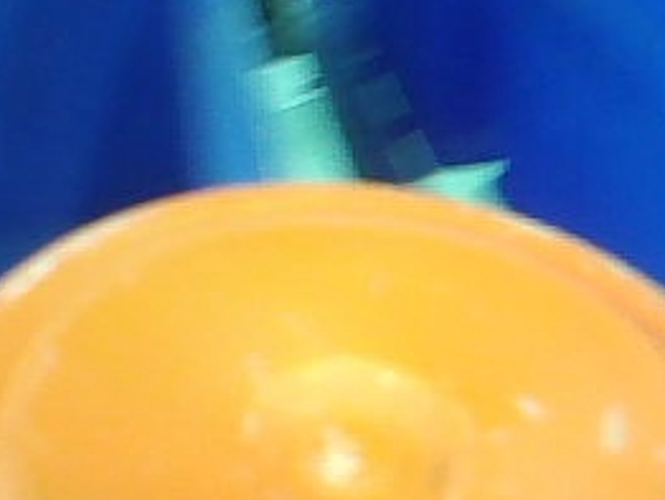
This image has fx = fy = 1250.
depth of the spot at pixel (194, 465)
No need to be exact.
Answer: about 0.08 m
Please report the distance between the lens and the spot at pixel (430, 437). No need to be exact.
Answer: about 0.08 m
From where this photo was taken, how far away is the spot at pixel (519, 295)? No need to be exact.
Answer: about 0.09 m
